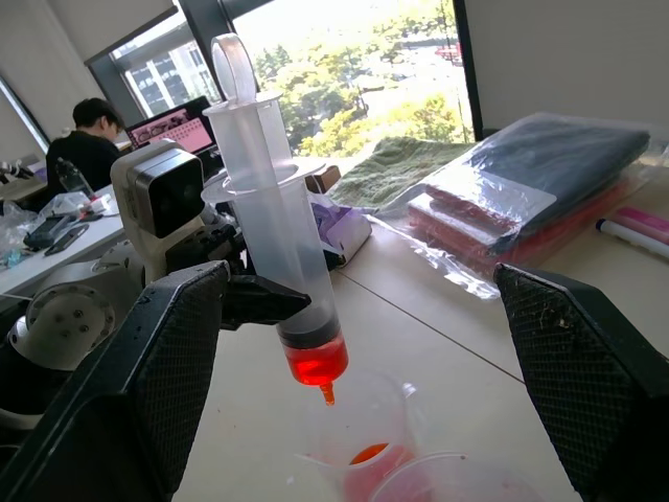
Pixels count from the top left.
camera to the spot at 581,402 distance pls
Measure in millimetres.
68mm.
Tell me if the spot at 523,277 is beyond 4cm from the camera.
Yes.
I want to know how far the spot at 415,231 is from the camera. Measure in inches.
22.2in.
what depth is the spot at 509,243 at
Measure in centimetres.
43.6cm.
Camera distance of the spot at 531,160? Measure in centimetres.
51.1cm.
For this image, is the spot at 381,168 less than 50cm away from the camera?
No.
